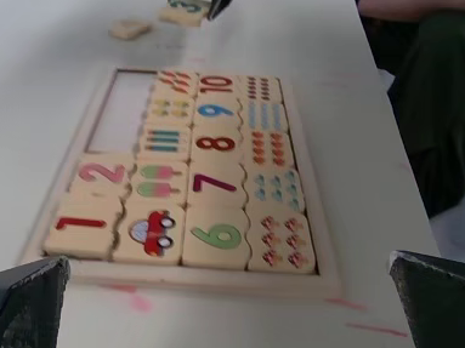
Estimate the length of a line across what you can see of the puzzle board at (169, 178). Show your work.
True size ≈ 13.1 cm
Edge pixels: (60, 170), (317, 189)
Apparent size = √((317 − 60)² + (189 − 170)²) = 258 px
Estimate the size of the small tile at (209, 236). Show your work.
True size ≈ 2.6 cm
Edge pixels: (185, 234), (246, 240)
Apparent size = √((246 − 185)² + (240 − 234)²) = 61 px
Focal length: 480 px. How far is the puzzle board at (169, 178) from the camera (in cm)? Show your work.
Distance = focal length × true size ÷ apparent size = 480 × 13.1 ÷ 258 = 24.4 cm
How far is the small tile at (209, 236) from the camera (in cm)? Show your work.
Distance = focal length × true size ÷ apparent size = 480 × 2.6 ÷ 61 = 20.5 cm
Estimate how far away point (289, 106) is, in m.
0.308
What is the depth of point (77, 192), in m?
0.229
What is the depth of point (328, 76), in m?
0.350
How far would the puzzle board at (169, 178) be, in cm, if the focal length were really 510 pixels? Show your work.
Distance = focal length × true size ÷ apparent size = 510 × 13.1 ÷ 258 = 25.9 cm
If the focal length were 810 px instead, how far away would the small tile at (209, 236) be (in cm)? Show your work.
Distance = focal length × true size ÷ apparent size = 810 × 2.6 ÷ 61 = 34.5 cm
